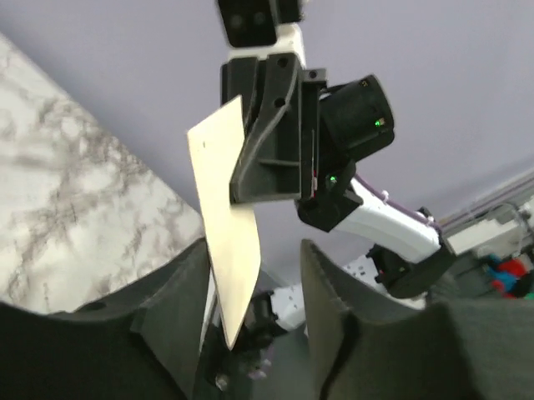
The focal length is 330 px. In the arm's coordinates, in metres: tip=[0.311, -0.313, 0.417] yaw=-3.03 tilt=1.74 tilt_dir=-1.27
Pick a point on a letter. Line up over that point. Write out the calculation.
Letter: pixel (221, 192)
Spot straight below the gripper: (228, 264)
Offset right in the picture ≈ -0.023 m
Offset up in the picture ≈ 0.018 m
Picture right, in the arm's axes = (cos(yaw), sin(yaw)) = (cos(-3.03), sin(-3.03)) = (-0.994, -0.111)
Picture up, in the arm's axes = (-sin(yaw), cos(yaw)) = (0.111, -0.994)
Move = offset right × picture right + offset up × picture up = -0.023 × (-0.994, -0.111) + 0.018 × (0.111, -0.994) = (0.025, -0.015) m
Target = tip + move = (0.311, -0.313) + (0.025, -0.015) = (0.336, -0.328) m
Length of the move = √(0.025² + (-0.015)²) = 0.029 m
Lined up before the move (within 0.02 m)? 0.029 ≥ 0.02, so no
